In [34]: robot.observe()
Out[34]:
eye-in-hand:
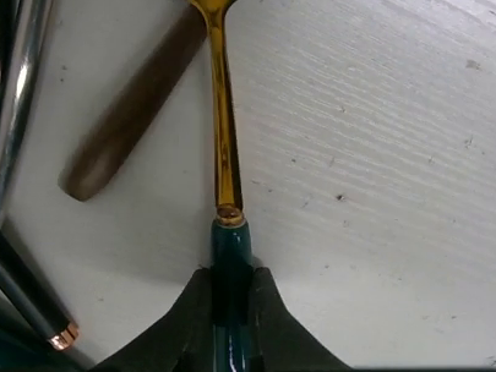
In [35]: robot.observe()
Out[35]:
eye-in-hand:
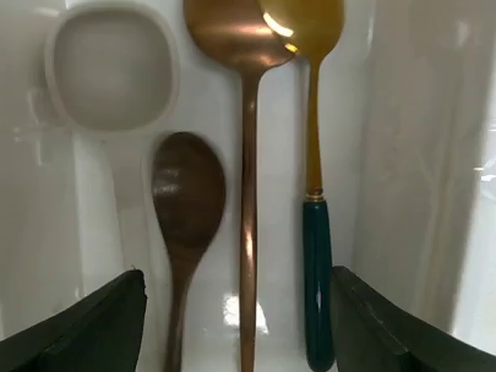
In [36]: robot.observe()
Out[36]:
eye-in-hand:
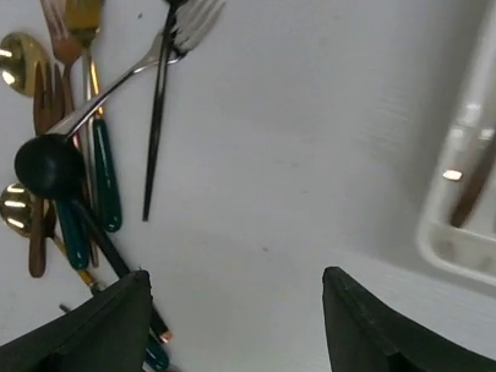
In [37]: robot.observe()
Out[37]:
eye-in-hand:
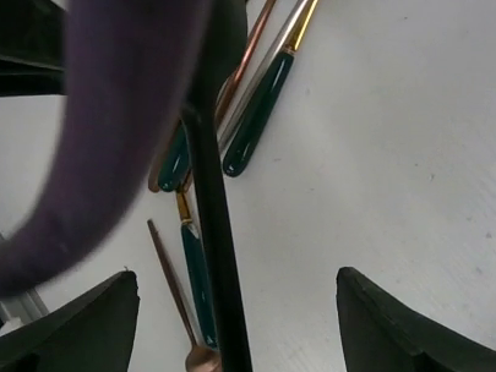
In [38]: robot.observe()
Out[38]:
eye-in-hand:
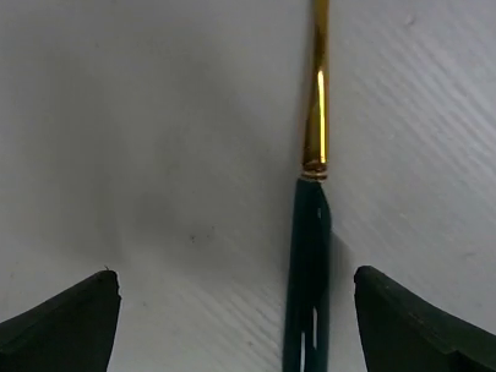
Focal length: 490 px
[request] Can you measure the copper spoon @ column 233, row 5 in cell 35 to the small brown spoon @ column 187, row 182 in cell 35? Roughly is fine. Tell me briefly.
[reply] About 7 centimetres, straight-line.
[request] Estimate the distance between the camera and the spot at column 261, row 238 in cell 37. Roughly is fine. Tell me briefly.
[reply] 31 centimetres or so.
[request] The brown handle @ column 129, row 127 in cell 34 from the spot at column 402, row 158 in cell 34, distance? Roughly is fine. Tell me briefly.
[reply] Roughly 7 centimetres.
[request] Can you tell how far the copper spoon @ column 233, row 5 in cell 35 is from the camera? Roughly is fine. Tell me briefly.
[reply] Roughly 18 centimetres from the viewpoint.
